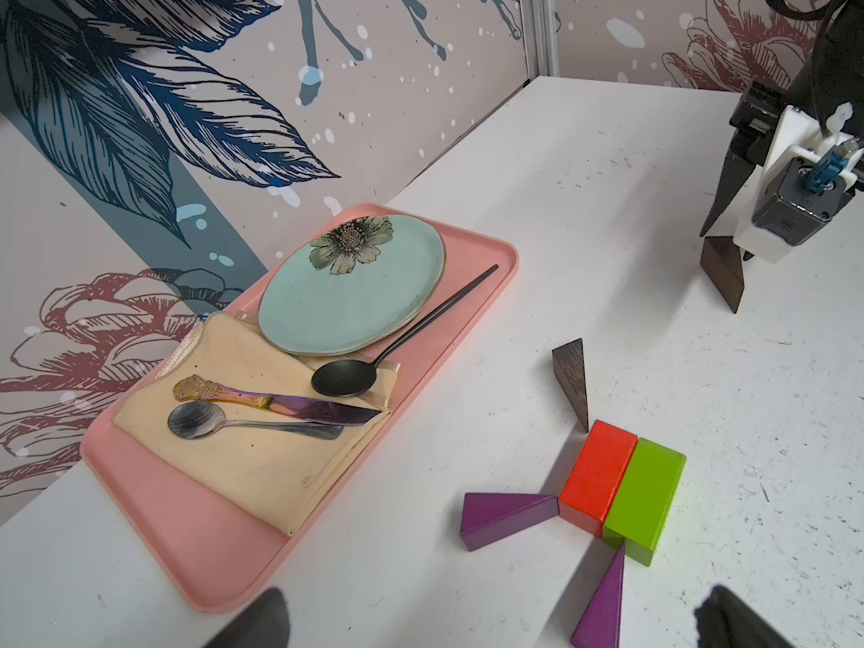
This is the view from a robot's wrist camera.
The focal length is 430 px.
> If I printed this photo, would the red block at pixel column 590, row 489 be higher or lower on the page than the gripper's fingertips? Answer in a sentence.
The red block at pixel column 590, row 489 is higher in the photo.
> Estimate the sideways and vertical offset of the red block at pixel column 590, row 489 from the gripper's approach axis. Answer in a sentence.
Aligning the claw with the red block at pixel column 590, row 489 in the end effector's frame takes 0.060 meters to the right and 0.096 meters down.
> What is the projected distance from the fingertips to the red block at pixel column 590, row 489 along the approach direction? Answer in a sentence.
Counting only the direction the gripper points, the red block at pixel column 590, row 489 is ahead of the jaw tips by 0.139 meters.
